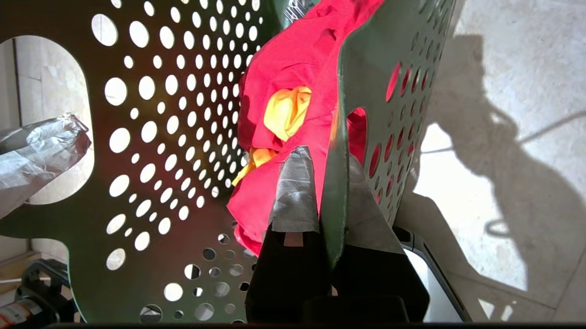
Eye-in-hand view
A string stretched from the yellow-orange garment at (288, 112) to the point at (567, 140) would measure fifty-eight centimetres.
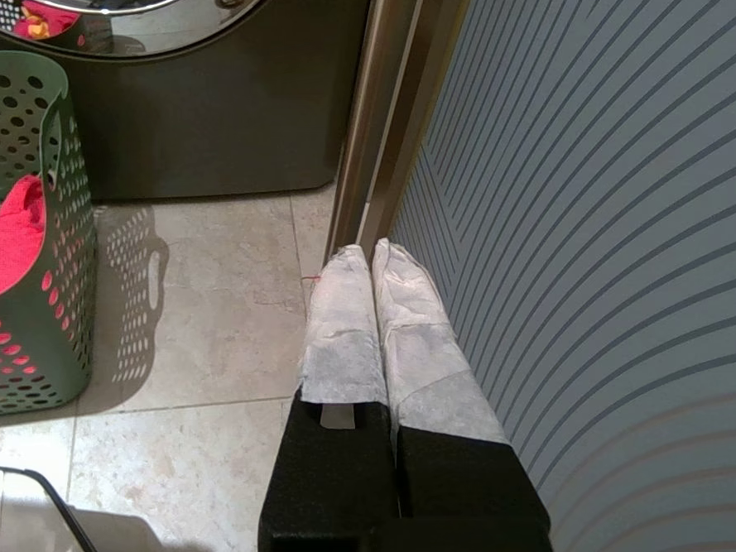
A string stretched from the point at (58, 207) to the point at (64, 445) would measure thirty-four centimetres.
